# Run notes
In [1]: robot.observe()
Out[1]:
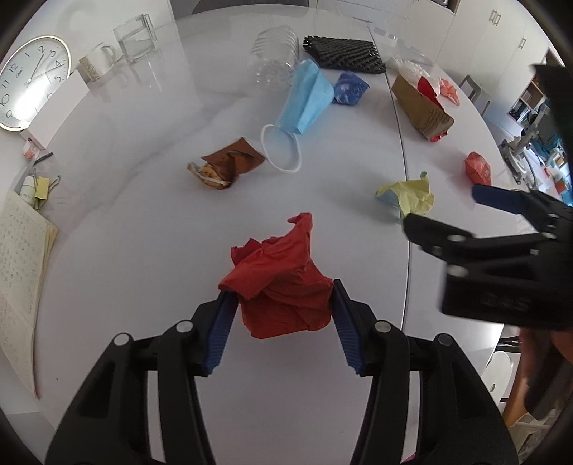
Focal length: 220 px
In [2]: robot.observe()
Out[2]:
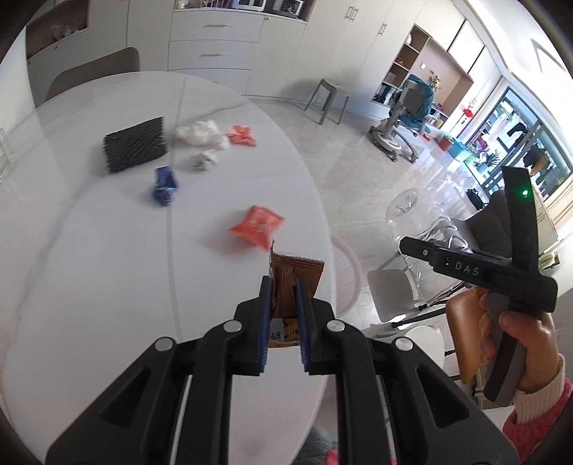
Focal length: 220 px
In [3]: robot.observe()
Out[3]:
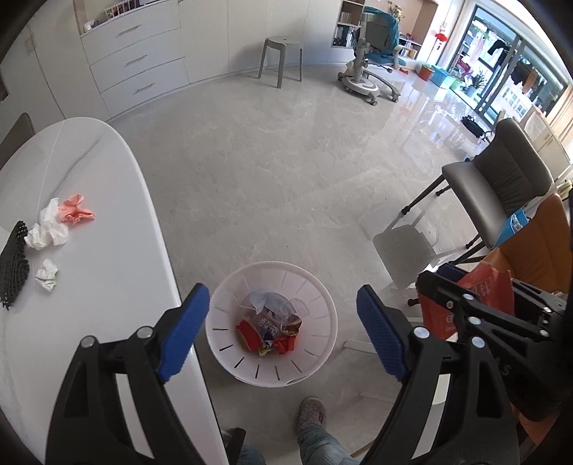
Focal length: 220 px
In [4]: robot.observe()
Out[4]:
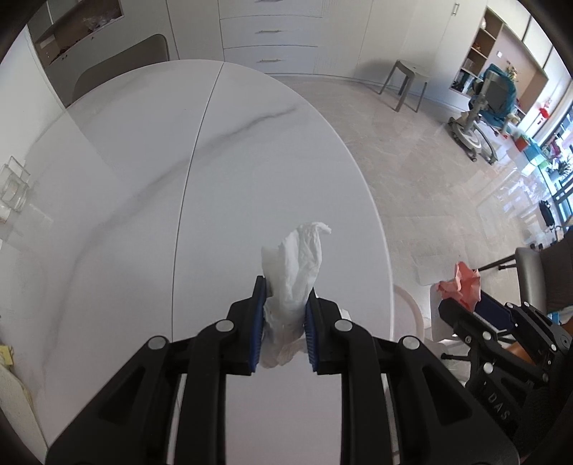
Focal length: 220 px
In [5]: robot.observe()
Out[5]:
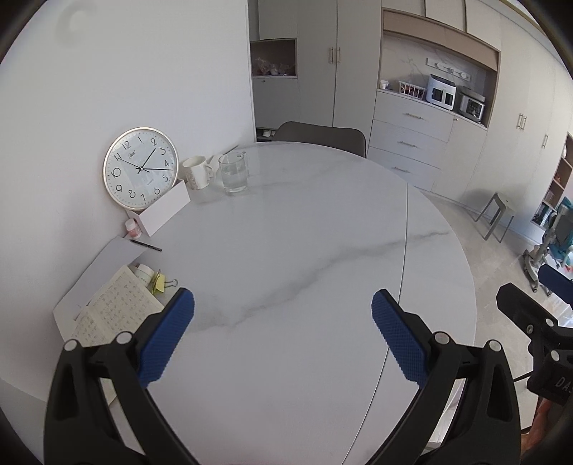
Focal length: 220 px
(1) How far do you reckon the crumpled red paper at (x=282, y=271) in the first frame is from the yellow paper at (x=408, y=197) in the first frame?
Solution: roughly 13.3 cm
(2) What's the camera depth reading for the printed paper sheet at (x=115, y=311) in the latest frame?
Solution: roughly 34.6 cm
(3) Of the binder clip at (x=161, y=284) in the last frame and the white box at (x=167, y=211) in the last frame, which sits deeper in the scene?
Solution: the white box
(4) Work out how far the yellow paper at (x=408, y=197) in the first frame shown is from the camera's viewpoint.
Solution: roughly 16.3 cm
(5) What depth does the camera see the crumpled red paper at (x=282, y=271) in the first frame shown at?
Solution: roughly 9.8 cm
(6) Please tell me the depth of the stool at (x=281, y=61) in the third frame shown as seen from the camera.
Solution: roughly 145.8 cm
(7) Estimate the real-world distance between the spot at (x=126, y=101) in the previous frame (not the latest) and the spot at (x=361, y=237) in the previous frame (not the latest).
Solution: roughly 58.4 cm
